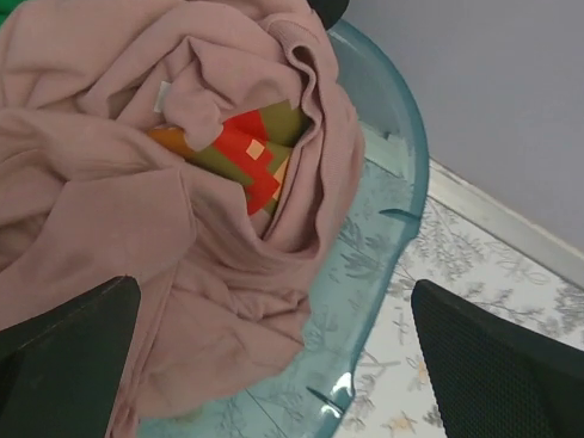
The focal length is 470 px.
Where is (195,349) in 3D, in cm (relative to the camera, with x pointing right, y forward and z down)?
(-4.3, 20.3, 5.7)

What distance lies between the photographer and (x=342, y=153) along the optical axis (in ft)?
0.73

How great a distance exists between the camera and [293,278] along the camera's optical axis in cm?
22.7

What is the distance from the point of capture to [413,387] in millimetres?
318

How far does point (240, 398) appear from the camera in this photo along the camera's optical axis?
0.28 metres

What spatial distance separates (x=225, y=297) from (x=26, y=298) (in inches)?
3.19

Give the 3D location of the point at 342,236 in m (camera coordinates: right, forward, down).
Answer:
(0.033, 0.316, 0.012)

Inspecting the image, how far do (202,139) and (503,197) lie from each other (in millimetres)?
261

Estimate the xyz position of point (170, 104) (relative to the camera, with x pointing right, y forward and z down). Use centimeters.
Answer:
(-4.7, 17.9, -4.4)

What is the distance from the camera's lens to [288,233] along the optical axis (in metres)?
0.21

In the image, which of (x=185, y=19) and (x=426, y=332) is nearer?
(x=426, y=332)

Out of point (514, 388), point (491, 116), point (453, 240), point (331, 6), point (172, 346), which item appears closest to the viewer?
point (514, 388)

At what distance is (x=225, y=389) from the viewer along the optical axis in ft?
0.73

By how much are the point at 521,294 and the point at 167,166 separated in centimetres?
29.3

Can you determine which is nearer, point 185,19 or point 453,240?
point 185,19

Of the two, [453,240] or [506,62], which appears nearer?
[506,62]

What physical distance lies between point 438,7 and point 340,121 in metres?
0.07

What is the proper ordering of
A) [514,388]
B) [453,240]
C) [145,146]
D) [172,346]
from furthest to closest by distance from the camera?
[453,240] > [172,346] > [145,146] > [514,388]

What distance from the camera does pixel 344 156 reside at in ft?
0.73

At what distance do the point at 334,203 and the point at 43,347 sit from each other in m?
0.16

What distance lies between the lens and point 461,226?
346 mm

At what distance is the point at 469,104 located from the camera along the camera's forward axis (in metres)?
0.28

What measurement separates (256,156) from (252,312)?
3.02 inches
